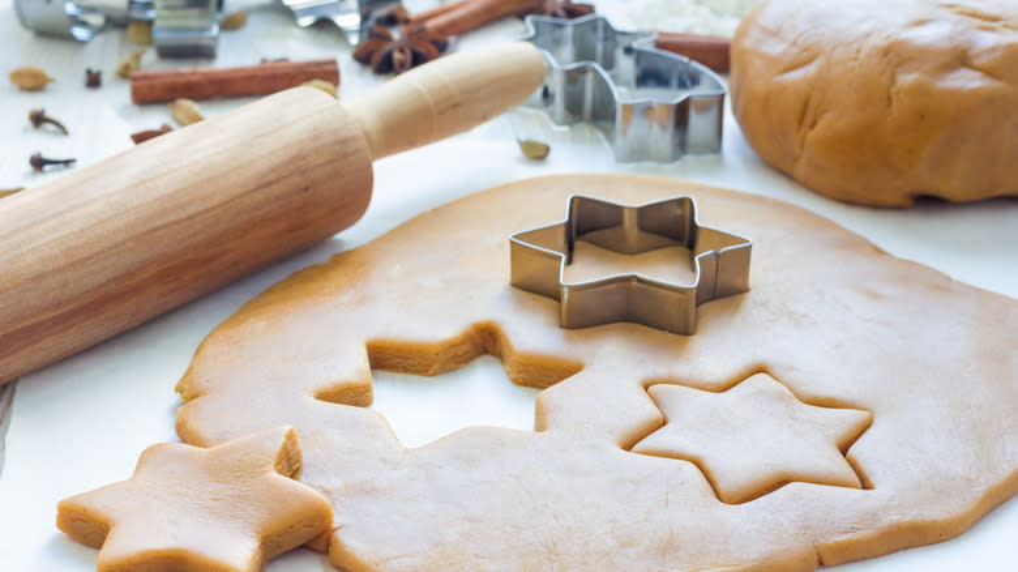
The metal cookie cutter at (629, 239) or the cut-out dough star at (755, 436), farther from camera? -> The metal cookie cutter
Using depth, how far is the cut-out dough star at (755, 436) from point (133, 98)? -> About 292 millimetres
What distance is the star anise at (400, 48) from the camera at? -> About 594 millimetres
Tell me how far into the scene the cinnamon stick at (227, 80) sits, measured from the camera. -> About 565 millimetres
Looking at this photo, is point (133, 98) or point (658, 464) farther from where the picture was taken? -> Point (133, 98)
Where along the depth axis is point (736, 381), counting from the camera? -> About 398 millimetres
